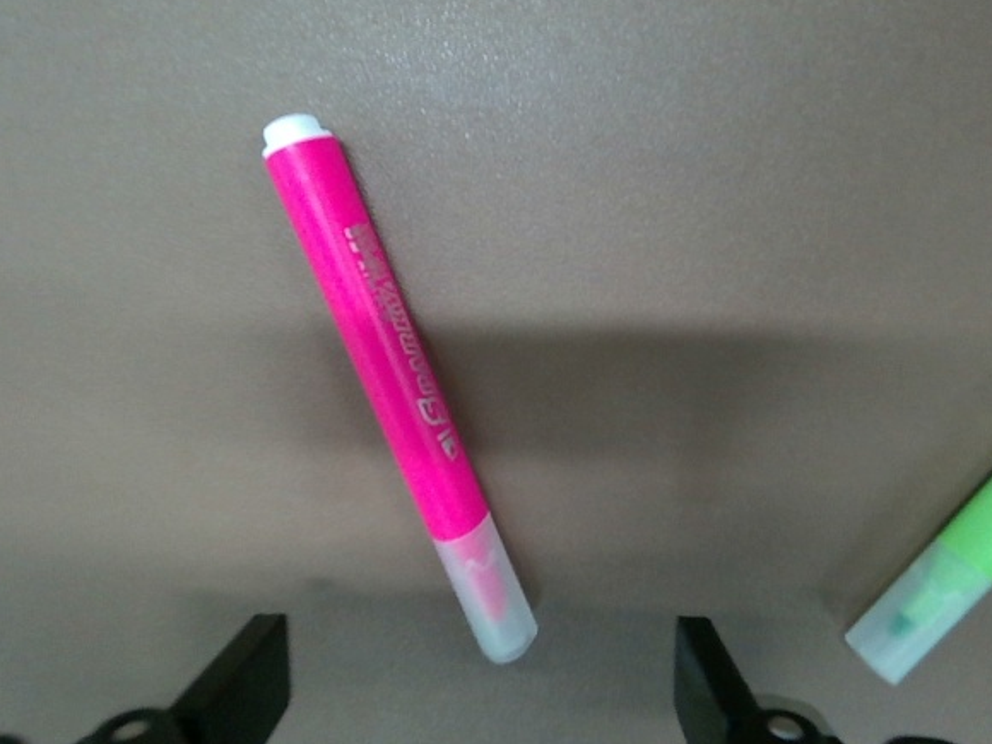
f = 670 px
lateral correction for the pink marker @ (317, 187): Left
